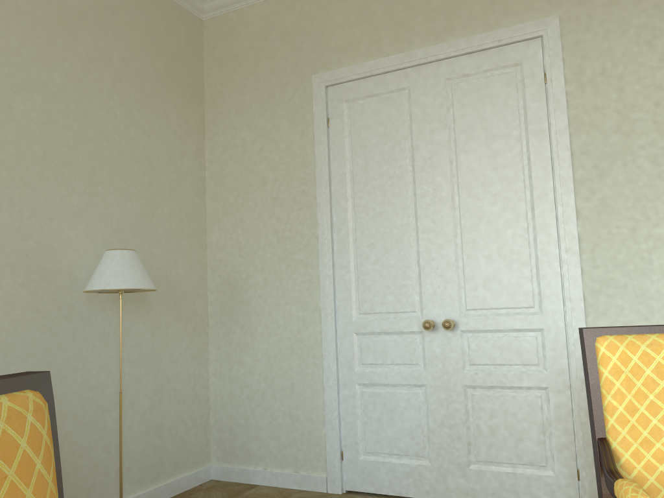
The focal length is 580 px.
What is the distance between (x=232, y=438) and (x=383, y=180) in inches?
83.2

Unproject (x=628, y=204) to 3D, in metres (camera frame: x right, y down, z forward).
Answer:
(1.60, -0.24, 3.10)

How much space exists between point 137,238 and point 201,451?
160 centimetres

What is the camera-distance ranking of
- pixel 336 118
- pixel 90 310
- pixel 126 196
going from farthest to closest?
pixel 336 118
pixel 126 196
pixel 90 310

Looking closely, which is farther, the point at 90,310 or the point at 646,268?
the point at 90,310

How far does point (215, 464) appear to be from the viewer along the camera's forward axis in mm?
4161

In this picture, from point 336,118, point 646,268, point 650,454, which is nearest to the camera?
point 650,454

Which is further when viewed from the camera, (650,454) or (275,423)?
(275,423)

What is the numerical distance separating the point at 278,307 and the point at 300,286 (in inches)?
8.8

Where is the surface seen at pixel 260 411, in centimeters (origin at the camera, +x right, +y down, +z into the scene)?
(-50, 114, 402)

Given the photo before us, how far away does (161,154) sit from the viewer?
13.1 ft

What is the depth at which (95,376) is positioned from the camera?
3.34m

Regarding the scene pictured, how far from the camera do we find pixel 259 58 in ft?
14.0

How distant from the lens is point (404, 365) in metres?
3.61

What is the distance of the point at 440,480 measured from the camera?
3442 millimetres

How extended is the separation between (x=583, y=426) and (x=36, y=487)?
115 inches

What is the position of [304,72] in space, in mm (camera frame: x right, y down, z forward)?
(-196, -1255, 4084)

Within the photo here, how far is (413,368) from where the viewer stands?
358cm

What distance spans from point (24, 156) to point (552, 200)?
2905 millimetres

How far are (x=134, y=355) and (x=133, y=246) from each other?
2.27 feet

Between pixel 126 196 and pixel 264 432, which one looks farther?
pixel 264 432

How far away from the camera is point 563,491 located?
124 inches

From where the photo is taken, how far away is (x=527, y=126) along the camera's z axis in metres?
3.38
